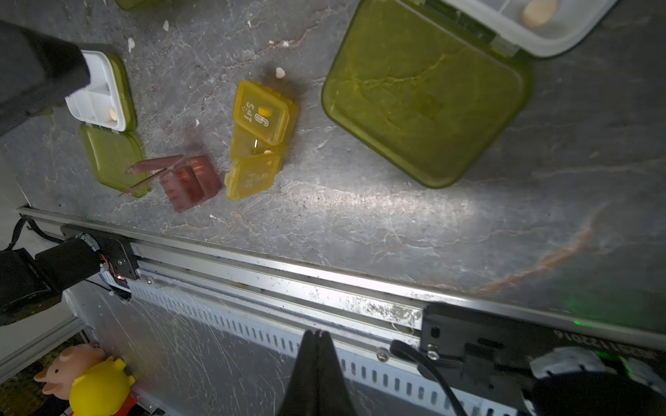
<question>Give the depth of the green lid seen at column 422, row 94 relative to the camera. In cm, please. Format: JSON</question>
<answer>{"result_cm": 14.0}</answer>
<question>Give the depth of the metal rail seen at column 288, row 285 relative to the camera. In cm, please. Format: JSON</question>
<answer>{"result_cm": 24.9}</answer>
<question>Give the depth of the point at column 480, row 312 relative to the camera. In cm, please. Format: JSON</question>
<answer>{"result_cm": 17.4}</answer>
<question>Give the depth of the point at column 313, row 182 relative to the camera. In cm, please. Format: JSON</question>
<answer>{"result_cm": 19.3}</answer>
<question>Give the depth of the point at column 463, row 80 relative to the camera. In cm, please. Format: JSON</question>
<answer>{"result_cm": 12.9}</answer>
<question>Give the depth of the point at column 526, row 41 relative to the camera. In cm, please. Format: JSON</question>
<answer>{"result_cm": 10.5}</answer>
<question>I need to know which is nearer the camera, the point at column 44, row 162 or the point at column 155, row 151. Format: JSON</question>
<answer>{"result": "point at column 155, row 151"}</answer>
